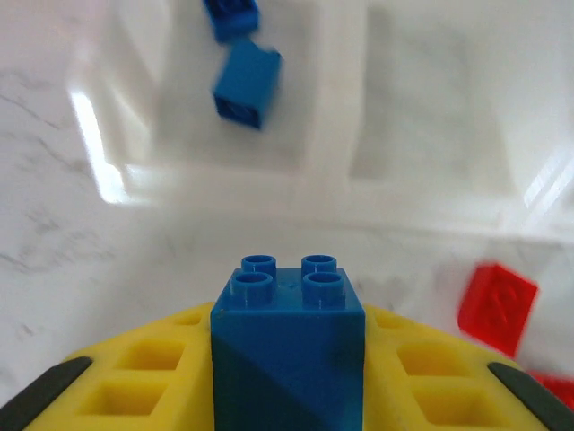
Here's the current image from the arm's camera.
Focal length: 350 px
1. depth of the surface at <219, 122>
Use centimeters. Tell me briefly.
23.7 cm from the camera.
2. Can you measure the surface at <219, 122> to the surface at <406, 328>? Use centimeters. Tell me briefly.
Approximately 19.5 cm.
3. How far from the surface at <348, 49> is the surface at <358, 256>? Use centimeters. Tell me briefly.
Just about 14.9 cm.
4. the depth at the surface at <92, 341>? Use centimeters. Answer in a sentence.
It's 20.8 cm away.
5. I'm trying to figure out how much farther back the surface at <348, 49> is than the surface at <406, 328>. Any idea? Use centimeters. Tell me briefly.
17.7 cm.
